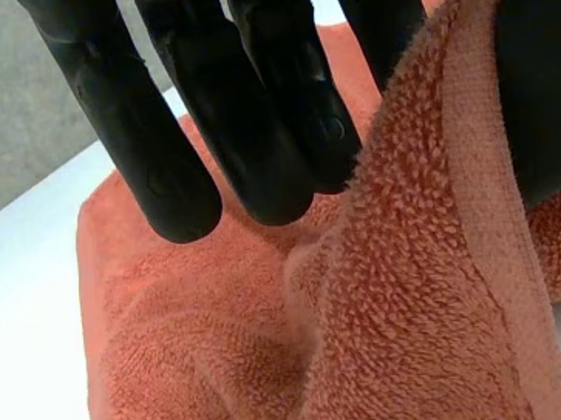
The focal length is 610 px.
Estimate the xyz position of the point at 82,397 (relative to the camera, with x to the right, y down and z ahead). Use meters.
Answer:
(-0.093, 0.089, 0.295)

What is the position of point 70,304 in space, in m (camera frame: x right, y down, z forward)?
(-0.126, 0.058, 0.381)

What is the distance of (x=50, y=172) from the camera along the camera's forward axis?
24.47 inches

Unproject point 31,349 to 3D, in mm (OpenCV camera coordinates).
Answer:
(-141, 80, 358)

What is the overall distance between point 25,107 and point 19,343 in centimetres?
29.6

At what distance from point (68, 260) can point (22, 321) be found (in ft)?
0.184

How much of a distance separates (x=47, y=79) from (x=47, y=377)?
1.165 feet

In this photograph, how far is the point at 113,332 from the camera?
10.02 inches

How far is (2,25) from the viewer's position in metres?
0.569

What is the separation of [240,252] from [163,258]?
0.049 m

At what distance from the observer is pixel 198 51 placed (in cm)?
12.7

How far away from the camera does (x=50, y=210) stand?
53.9cm

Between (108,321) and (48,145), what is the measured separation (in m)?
0.370

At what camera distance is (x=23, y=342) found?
1.220ft

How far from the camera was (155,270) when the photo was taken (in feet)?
1.005

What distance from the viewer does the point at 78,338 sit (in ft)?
1.119

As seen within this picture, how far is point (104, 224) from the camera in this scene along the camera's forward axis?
0.385m
